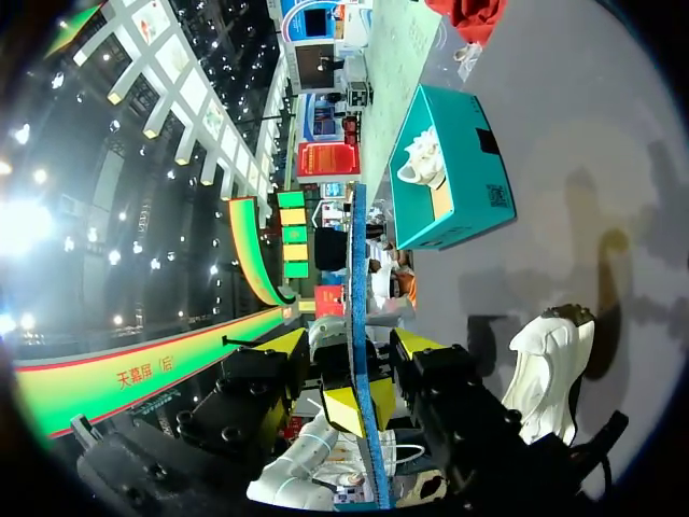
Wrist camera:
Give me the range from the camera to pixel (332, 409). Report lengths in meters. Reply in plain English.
The distance between the camera and pixel (332, 409) comes out to 0.125 m.
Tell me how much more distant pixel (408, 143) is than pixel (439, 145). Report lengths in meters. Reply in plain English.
Compared with pixel (439, 145), pixel (408, 143) is farther from the lens by 0.254 m.
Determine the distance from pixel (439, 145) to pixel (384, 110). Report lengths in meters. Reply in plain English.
Pixel (439, 145) and pixel (384, 110) sit about 4.569 m from each other.
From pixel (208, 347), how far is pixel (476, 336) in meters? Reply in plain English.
Going straight from pixel (208, 347) to pixel (476, 336) covers 7.253 m.
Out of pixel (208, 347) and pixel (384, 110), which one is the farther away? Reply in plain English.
From the camera's viewpoint, the farther of pixel (208, 347) and pixel (384, 110) is pixel (208, 347).
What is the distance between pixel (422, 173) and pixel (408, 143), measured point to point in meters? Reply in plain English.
As the crow flies, pixel (422, 173) to pixel (408, 143) is 0.106 m.
